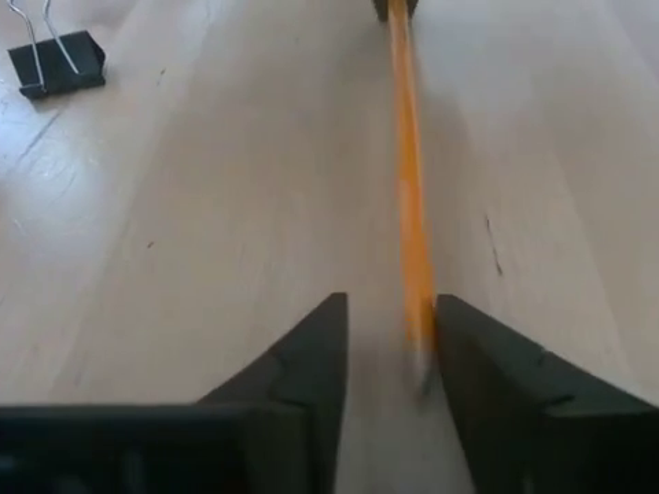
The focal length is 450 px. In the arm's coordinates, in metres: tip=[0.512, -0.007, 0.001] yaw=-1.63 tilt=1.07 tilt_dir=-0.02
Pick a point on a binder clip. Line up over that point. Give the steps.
Binder clip: pixel (54, 62)
Spot straight below the gripper: (396, 324)
Error right in the image ≈ -0.139 m
Error up in the image ≈ 0.125 m
Image right, in the arm's axes = (cos(yaw), sin(yaw)) = (cos(-1.63), sin(-1.63)) = (-0.059, -0.998)
Image up, in the arm's axes = (-sin(yaw), cos(yaw)) = (0.998, -0.059)
Move = error right · image right + error up · image up = -0.139 · (-0.059, -0.998) + 0.125 · (0.998, -0.059) = (0.133, 0.131) m
Goal = tip + move = (0.512, -0.007) + (0.133, 0.131) = (0.645, 0.124) m
Distance to move = √(0.133² + 0.131²) = 0.187 m
Lined up already (within 0.02 m)? 0.187 ≥ 0.02, so no
